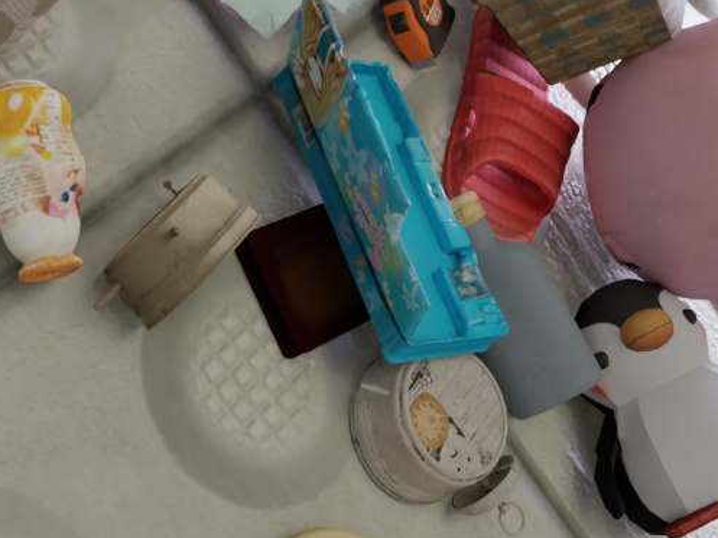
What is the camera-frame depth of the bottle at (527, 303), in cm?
95.0
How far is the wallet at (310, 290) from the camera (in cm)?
88.9
